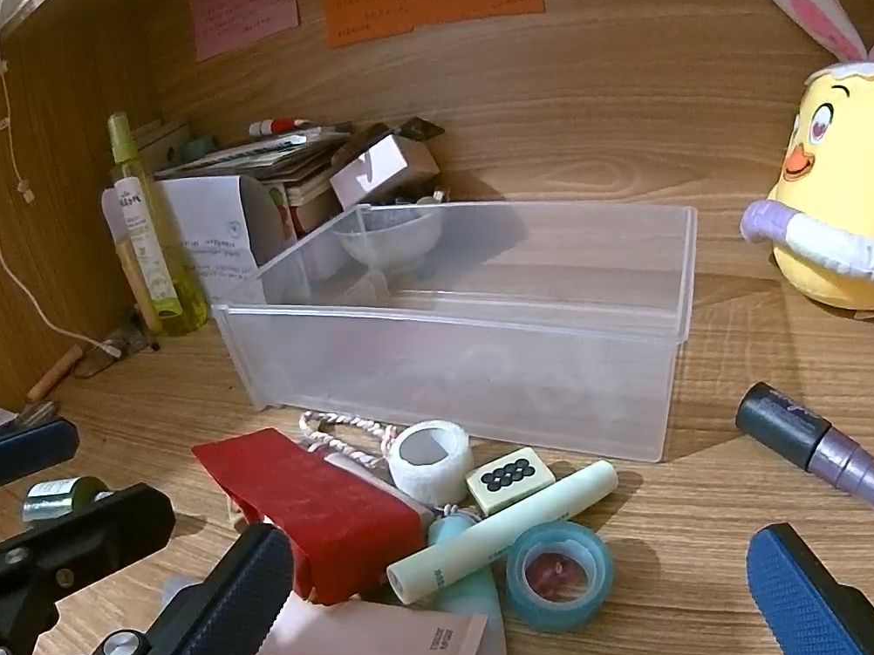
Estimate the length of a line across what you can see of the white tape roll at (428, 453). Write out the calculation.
True size ≈ 3.8 cm
Opposite edges: (390, 473), (473, 459)
Size in the image = √((473 - 390)² + (473 - 459)²) = 84 px
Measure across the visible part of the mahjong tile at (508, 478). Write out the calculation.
True size ≈ 3.5 cm
Opposite edges: (473, 496), (542, 462)
Size in the image = √((542 - 473)² + (496 - 462)²) = 77 px
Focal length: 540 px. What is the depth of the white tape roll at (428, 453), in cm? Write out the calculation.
Depth = focal length × true size / size in the image = 540 × 3.8 / 84 = 24.4 cm
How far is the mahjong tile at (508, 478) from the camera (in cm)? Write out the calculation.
Depth = focal length × true size / size in the image = 540 × 3.5 / 77 = 24.5 cm
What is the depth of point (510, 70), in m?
0.412
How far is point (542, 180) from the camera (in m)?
0.466
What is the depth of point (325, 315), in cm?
25.4
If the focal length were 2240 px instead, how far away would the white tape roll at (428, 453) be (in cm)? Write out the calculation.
Depth = focal length × true size / size in the image = 2240 × 3.8 / 84 = 101.3 cm
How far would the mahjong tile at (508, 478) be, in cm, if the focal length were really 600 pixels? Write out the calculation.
Depth = focal length × true size / size in the image = 600 × 3.5 / 77 = 27.3 cm
